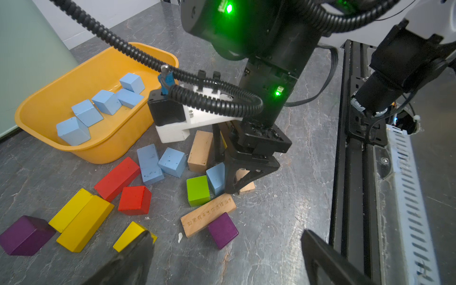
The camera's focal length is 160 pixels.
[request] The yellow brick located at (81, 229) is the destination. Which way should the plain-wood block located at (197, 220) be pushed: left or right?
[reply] Left.
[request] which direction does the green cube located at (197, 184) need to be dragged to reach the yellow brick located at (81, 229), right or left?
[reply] Left.
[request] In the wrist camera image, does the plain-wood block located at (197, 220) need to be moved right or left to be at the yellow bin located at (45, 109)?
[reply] Left.
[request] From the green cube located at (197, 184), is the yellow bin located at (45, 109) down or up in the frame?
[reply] Up.
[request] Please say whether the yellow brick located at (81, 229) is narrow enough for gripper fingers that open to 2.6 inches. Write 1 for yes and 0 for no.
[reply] 1
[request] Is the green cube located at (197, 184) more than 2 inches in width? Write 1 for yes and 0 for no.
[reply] 0
